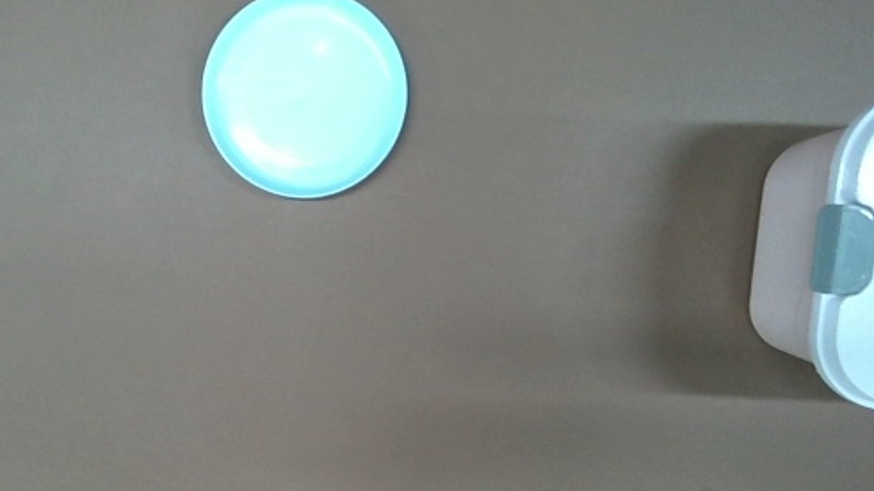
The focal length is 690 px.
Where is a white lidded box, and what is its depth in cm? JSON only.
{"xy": [857, 326], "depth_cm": 50.2}
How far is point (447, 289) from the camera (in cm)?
66.0
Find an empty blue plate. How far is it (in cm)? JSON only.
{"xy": [305, 91], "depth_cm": 63.2}
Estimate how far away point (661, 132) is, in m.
0.64
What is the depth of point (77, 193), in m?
0.66
